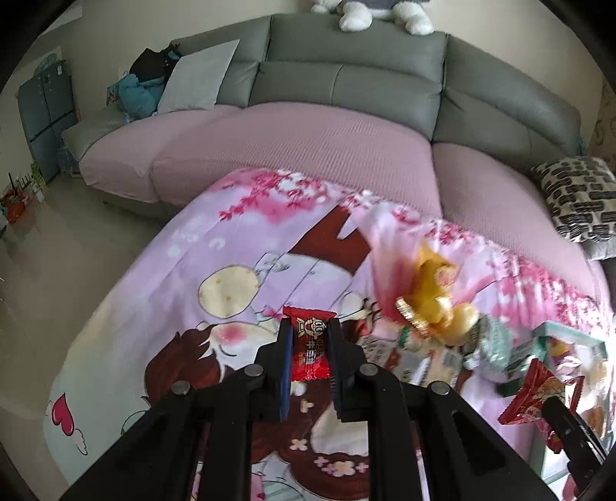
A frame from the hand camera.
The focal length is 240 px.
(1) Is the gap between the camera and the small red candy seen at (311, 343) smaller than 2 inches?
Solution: no
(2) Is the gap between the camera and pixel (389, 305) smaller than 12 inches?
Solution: yes
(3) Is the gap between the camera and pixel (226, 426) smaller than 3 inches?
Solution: yes
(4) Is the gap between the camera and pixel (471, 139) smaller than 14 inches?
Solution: no
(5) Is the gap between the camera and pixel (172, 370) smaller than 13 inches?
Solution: yes
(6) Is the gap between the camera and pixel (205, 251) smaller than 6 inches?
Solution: no
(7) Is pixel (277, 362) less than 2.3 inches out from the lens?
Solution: no
